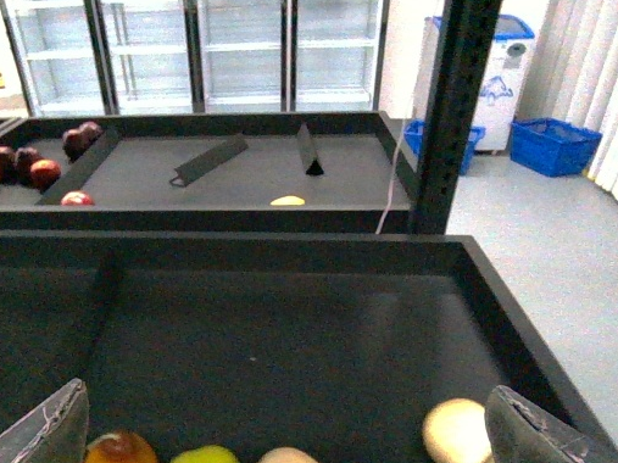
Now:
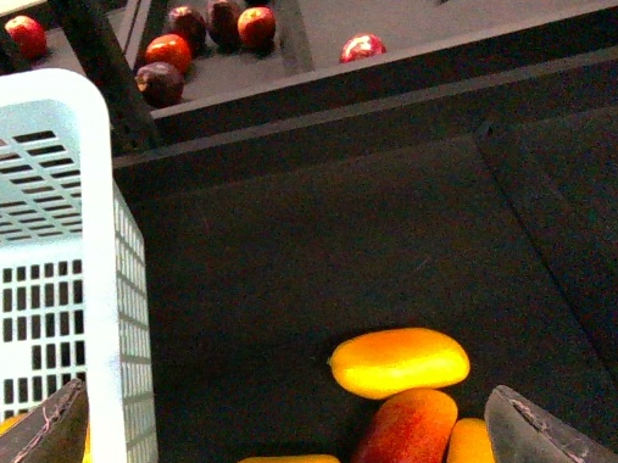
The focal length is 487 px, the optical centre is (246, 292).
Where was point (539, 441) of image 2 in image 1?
on the gripper
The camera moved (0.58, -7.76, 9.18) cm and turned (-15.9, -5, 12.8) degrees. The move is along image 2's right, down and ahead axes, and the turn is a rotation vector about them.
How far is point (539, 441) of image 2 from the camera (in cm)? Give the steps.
Same point in image 1: it moves with the camera, so can't triangulate
Depth by eye ≈ 8.2 cm
